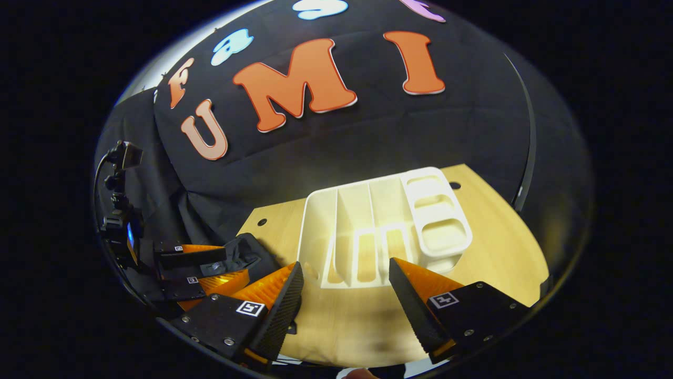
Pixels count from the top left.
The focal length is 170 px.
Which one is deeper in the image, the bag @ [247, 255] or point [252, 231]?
Point [252, 231]

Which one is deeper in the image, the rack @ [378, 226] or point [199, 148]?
Point [199, 148]

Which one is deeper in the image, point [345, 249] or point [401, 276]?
Point [345, 249]

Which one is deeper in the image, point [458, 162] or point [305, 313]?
Point [458, 162]

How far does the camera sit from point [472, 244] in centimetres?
31.0 centimeters

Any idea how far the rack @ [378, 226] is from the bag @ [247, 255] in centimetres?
46.3 centimeters

